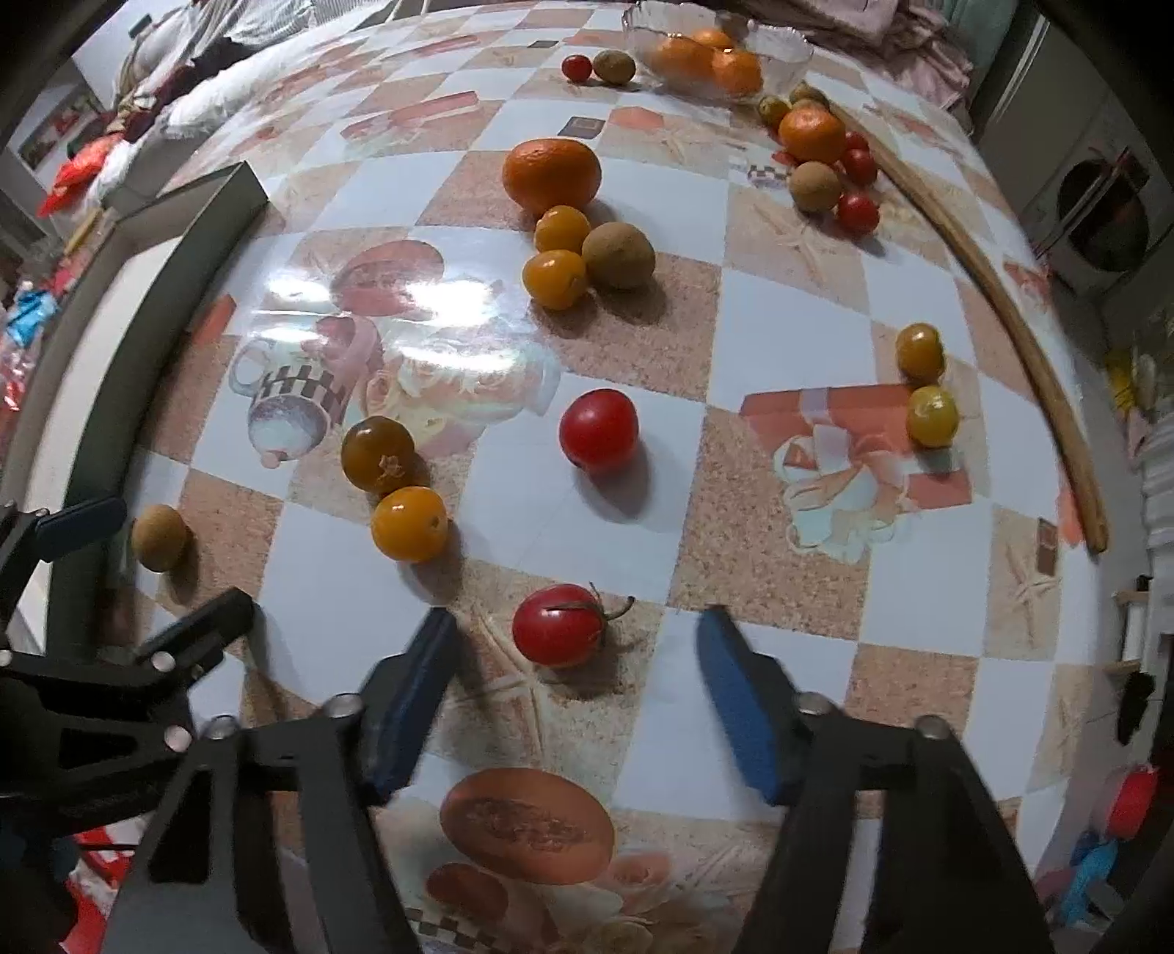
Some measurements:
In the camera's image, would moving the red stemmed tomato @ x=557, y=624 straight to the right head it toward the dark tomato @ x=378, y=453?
no
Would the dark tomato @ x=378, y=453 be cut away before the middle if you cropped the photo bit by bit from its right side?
no
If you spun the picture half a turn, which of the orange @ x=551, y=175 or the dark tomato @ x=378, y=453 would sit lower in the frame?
the orange
